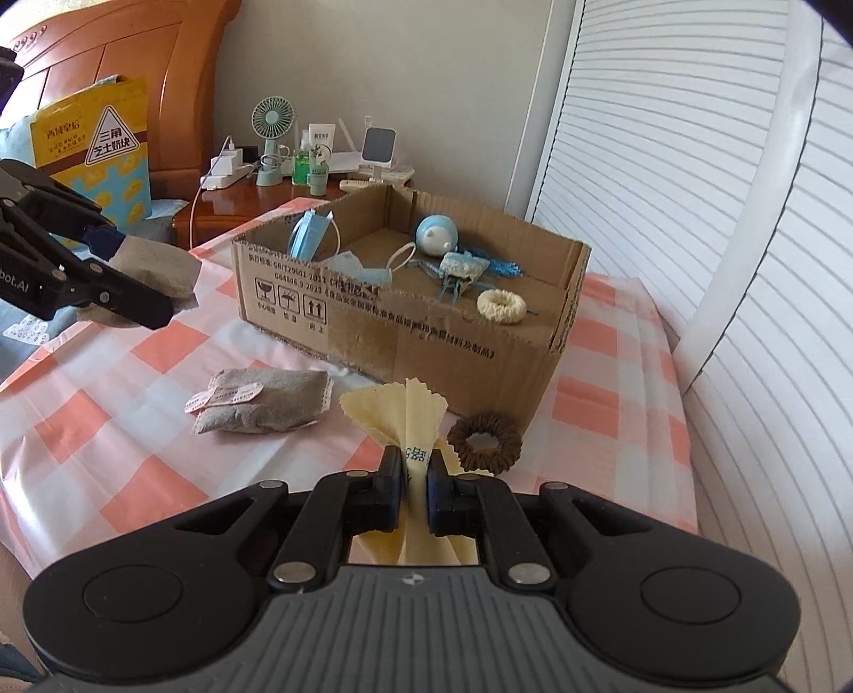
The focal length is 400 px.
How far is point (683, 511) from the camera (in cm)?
22.3
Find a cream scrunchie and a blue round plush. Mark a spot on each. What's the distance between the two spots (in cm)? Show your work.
Cream scrunchie: at (501, 306), depth ≈ 33.6 cm
Blue round plush: at (436, 236), depth ≈ 40.9 cm
Offset in the image plane ≈ 10.1 cm
Depth offset = 40.9 − 33.6 = 7.3 cm
Straight-line distance = √(offset in the image plane² + depth offset²) = √(10.1² + 7.3²) = 12.5 cm
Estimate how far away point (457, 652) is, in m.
0.040
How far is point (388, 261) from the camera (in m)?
0.413
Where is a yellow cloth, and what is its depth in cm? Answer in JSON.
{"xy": [398, 415], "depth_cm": 15.4}
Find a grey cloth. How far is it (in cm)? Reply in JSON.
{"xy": [294, 398], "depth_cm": 25.2}
